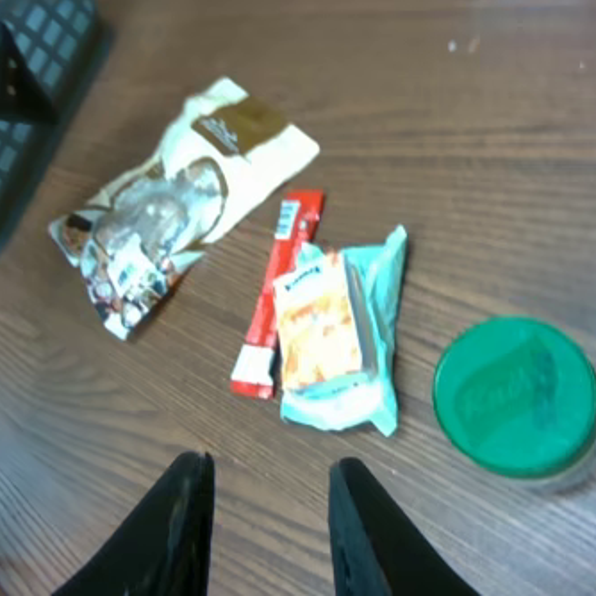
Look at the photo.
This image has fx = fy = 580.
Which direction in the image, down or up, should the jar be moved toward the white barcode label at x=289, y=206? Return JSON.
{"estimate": "up"}
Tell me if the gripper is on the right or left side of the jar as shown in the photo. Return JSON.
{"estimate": "left"}
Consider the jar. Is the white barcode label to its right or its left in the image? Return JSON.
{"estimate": "left"}
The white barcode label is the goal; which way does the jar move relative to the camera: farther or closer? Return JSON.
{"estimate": "farther"}
